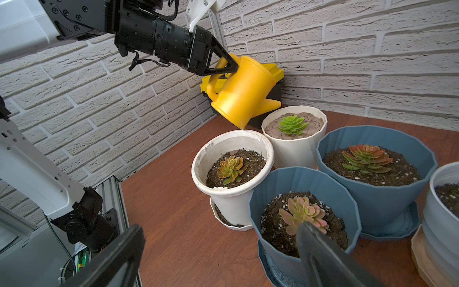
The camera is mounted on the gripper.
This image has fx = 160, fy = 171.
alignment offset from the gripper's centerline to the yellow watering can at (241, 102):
3.7 cm to the right, then 0.9 cm up
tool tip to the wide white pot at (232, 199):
19.8 cm
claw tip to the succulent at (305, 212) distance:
18.8 cm
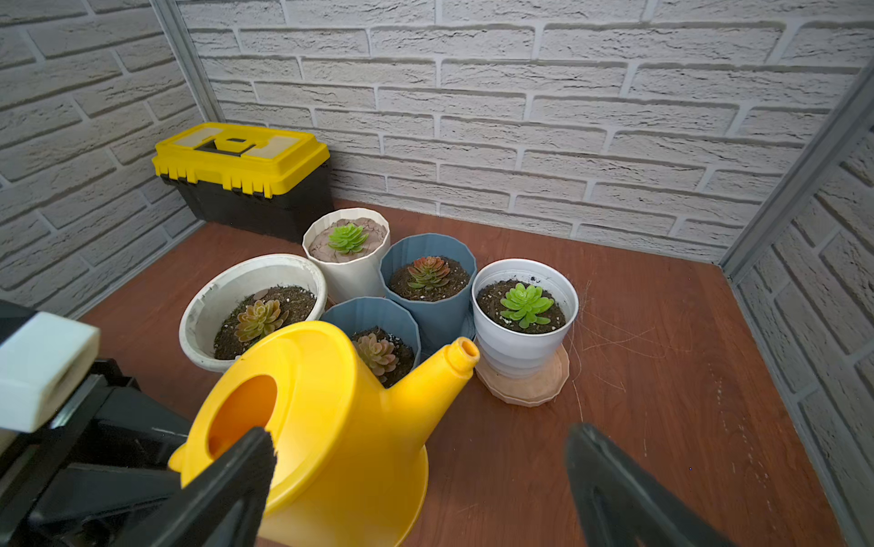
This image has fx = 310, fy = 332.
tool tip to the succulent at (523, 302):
33.1 cm
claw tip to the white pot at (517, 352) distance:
30.3 cm
